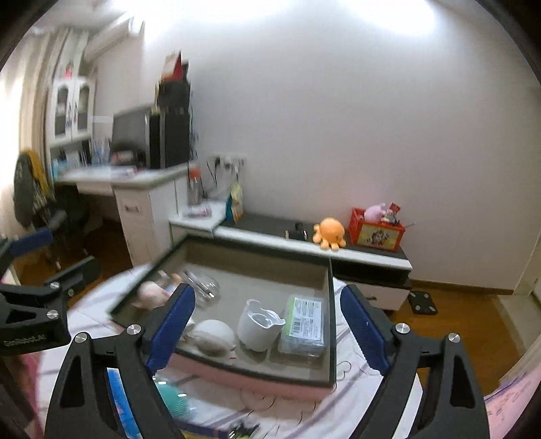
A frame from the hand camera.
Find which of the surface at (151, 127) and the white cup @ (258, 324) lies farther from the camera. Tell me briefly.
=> The surface at (151, 127), by depth.
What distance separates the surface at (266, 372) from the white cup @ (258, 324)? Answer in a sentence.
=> I get 6.7 centimetres.
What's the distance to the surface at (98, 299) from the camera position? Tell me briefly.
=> Somewhere near 26.6 centimetres.
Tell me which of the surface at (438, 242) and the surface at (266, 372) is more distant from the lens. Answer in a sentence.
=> The farther one is the surface at (438, 242).
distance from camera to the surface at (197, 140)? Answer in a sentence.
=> I'd estimate 131.1 centimetres.
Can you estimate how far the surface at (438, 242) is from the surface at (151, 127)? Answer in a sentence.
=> My estimate is 215.0 centimetres.
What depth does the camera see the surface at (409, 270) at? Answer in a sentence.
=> I'd say 96.9 centimetres.
